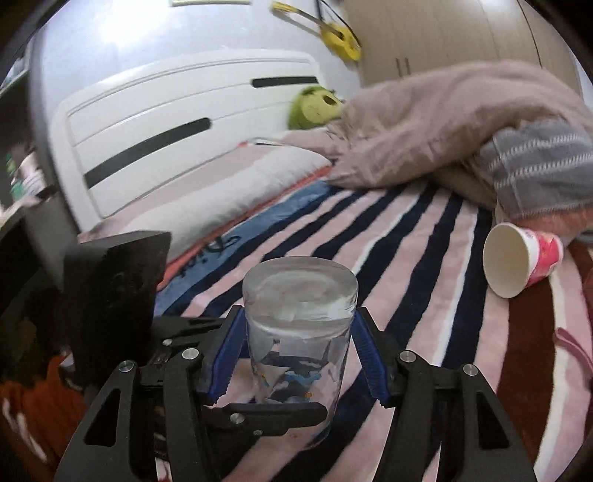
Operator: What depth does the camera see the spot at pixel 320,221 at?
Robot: 41.1 centimetres
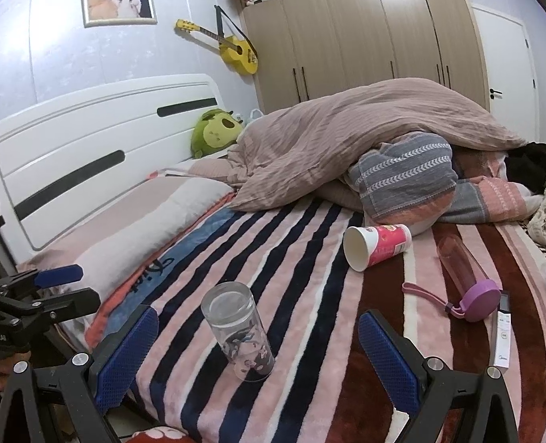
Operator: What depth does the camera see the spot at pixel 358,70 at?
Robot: 169.9 centimetres
